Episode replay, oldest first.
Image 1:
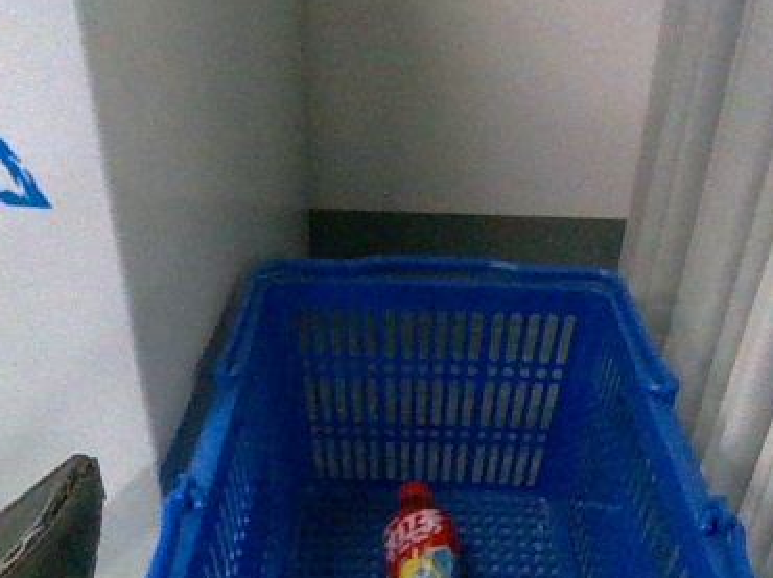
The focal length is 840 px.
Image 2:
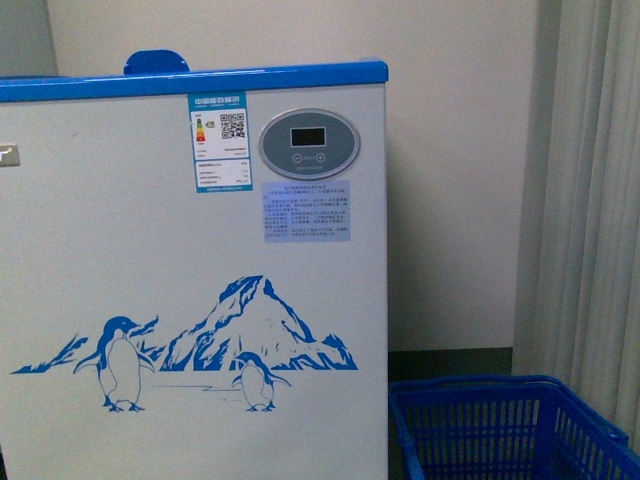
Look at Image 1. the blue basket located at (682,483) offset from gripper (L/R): Right: 174 mm.
